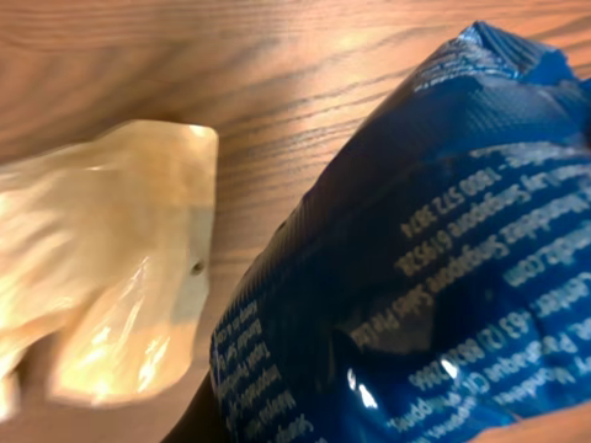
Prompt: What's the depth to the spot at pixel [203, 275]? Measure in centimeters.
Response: 23.3 cm.

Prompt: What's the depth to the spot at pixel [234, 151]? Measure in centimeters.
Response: 23.1 cm.

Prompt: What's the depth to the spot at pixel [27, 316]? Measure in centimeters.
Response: 20.2 cm.

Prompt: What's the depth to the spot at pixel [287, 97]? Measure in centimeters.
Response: 22.5 cm.

